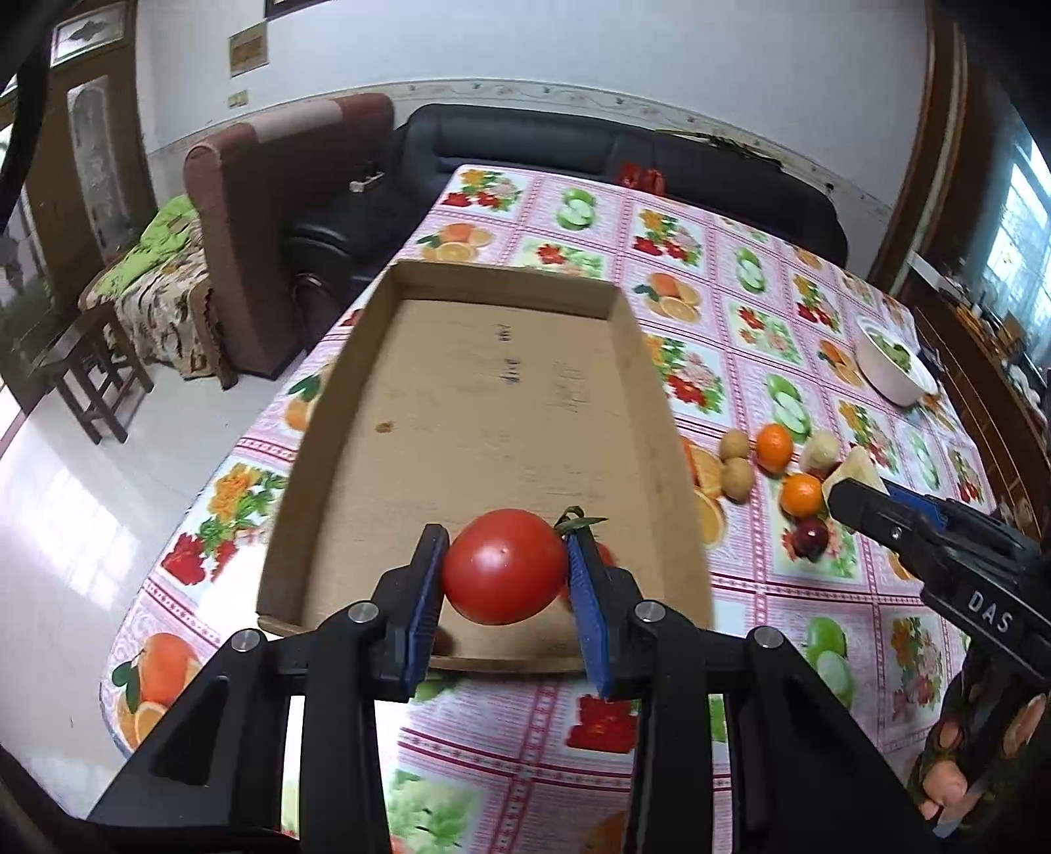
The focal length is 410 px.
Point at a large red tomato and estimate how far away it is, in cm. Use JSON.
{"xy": [505, 567], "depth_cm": 9.6}
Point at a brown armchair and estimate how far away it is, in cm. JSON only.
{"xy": [290, 158], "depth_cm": 93.9}
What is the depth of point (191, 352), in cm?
125.9
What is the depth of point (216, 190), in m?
0.764
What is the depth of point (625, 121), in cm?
122.7
